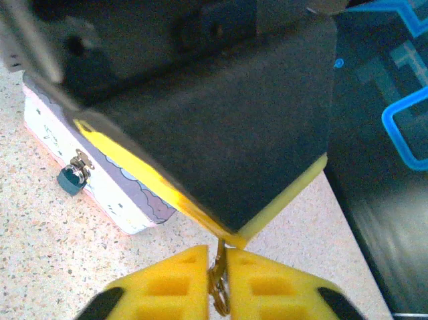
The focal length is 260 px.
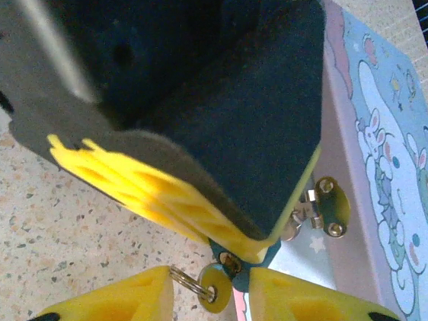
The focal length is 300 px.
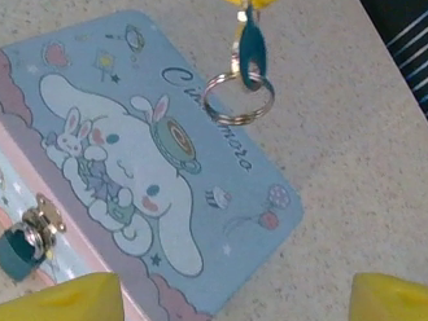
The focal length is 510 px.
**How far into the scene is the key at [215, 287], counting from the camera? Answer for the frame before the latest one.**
Close to 8.6 centimetres.

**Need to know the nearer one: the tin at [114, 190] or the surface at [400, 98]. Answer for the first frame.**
It looks like the tin at [114, 190] is nearer.

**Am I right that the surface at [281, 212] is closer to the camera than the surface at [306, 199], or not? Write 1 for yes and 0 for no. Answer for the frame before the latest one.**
1

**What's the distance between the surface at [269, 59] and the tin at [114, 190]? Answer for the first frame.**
Approximately 20.8 centimetres.

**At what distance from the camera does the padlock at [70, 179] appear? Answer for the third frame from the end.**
About 24.6 centimetres.

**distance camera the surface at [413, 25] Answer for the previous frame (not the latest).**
Depth: 44.8 centimetres.

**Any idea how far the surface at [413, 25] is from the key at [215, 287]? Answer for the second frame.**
Just about 52.2 centimetres.

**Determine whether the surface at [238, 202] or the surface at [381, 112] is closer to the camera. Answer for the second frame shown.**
the surface at [238, 202]

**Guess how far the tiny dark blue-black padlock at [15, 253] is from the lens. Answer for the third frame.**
It's roughly 26.8 centimetres from the lens.

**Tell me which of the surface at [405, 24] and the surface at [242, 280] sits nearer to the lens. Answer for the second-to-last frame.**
The nearer one is the surface at [242, 280].

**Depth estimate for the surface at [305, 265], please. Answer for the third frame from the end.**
I'd estimate 42.8 centimetres.

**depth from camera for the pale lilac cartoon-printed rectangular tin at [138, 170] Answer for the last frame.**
Estimated at 27.0 centimetres.

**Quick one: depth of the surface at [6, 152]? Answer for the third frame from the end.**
It's roughly 24.7 centimetres from the lens.

